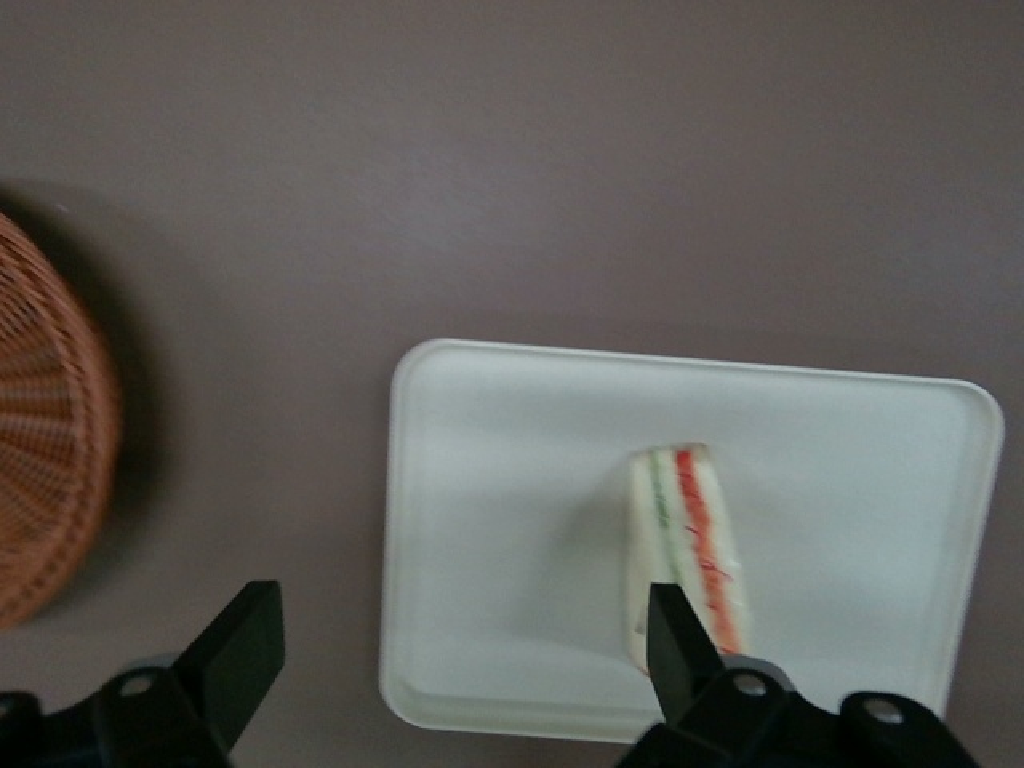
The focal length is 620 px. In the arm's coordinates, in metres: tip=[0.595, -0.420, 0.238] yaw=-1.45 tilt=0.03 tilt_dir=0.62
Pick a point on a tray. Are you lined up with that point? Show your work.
Tray: pixel (498, 527)
Where the gripper would land: (501, 425)
Offset right in the image: about -0.003 m
Offset up in the image: about -0.068 m
Image right, in the arm's axes = (cos(yaw), sin(yaw)) = (cos(-1.45), sin(-1.45)) = (0.121, -0.993)
Image up, in the arm's axes = (-sin(yaw), cos(yaw)) = (0.993, 0.121)
Move = offset right * image right + offset up * image up = -0.003 * (0.121, -0.993) + (-0.068) * (0.993, 0.121) = (-0.068, -0.005) m
Goal = tip + move = (0.595, -0.420) + (-0.068, -0.005) = (0.527, -0.425) m
Length of the move = sqrt((-0.068)^2 + (-0.005)^2) = 0.068 m
Lined up (within 0.02 m)? 0.068 >= 0.02, so no
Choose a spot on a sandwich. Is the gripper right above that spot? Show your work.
Sandwich: pixel (688, 552)
Where the gripper would land: (501, 425)
Offset right in the image: about 0.108 m
Offset up in the image: about -0.065 m
Image right, in the arm's axes = (cos(yaw), sin(yaw)) = (cos(-1.45), sin(-1.45)) = (0.121, -0.993)
Image up, in the arm's axes = (-sin(yaw), cos(yaw)) = (0.993, 0.121)
Move = offset right * image right + offset up * image up = 0.108 * (0.121, -0.993) + (-0.065) * (0.993, 0.121) = (-0.051, -0.115) m
Goal = tip + move = (0.595, -0.420) + (-0.051, -0.115) = (0.544, -0.535) m
Length of the move = sqrt((-0.051)^2 + (-0.115)^2) = 0.126 m
Lined up (within 0.02 m)? 0.126 >= 0.02, so no
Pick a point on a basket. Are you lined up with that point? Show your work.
Basket: pixel (48, 439)
Where the gripper would land: (501, 425)
Offset right in the image: about -0.282 m
Offset up in the image: about -0.004 m
Image right, in the arm's axes = (cos(yaw), sin(yaw)) = (cos(-1.45), sin(-1.45)) = (0.121, -0.993)
Image up, in the arm's axes = (-sin(yaw), cos(yaw)) = (0.993, 0.121)
Move = offset right * image right + offset up * image up = -0.282 * (0.121, -0.993) + (-0.004) * (0.993, 0.121) = (-0.038, 0.280) m
Goal = tip + move = (0.595, -0.420) + (-0.038, 0.280) = (0.557, -0.140) m
Length of the move = sqrt((-0.038)^2 + 0.280^2) = 0.283 m
Lined up (within 0.02 m)? 0.283 >= 0.02, so no
